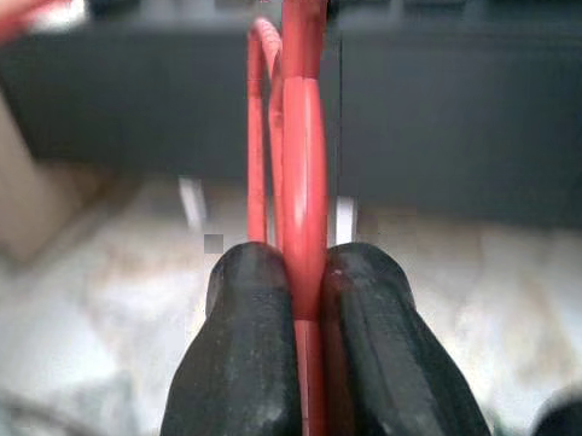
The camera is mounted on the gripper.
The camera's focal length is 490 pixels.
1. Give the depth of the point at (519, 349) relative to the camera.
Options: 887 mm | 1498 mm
887 mm
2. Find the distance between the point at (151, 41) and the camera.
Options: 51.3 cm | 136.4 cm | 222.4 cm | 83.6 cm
83.6 cm
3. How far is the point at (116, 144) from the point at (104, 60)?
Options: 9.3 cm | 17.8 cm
17.8 cm
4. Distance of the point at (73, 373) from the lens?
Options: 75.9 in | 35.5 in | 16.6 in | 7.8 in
35.5 in
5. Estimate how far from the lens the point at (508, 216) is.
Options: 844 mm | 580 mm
844 mm
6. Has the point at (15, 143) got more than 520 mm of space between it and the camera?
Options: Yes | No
Yes
